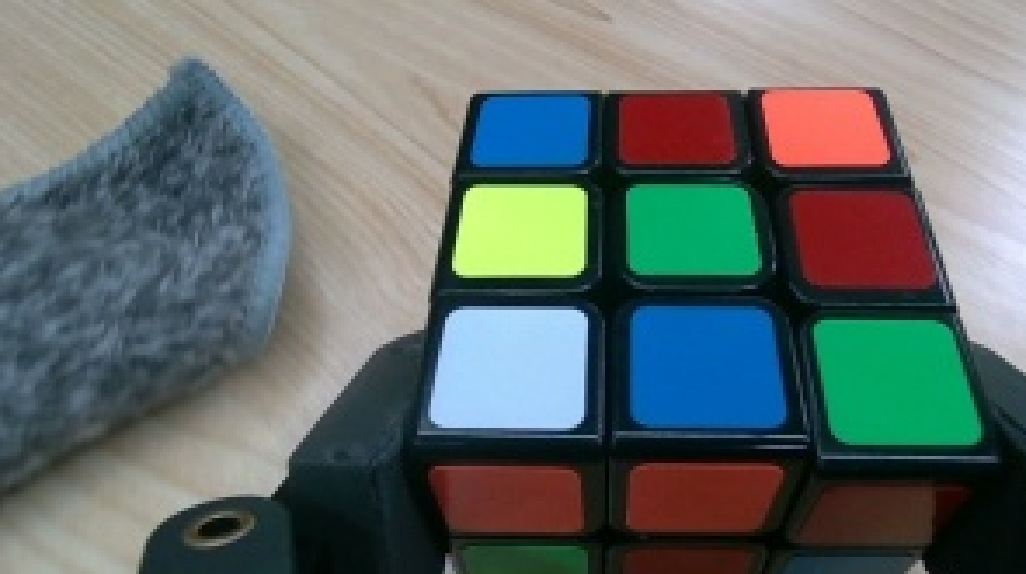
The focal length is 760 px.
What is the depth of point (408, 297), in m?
0.17
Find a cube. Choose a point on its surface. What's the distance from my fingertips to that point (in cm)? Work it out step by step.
Where the fingertips would meet: pixel (673, 377), depth ≈ 11.2 cm
Cube: pixel (697, 318), depth ≈ 7.7 cm
Forward = object depth − fingertip depth = 7.7 − 11.2 = -3.5 cm
Right of the fingertips ≈ 0.0 cm
Down from the fingertips ≈ -0.8 cm
Straight-line distance = √(forward² + right² + down²) = √((-3.5)² + 0.0² + (-0.8)²) = 3.6 cm
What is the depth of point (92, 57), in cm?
20.4
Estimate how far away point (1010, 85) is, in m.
0.23
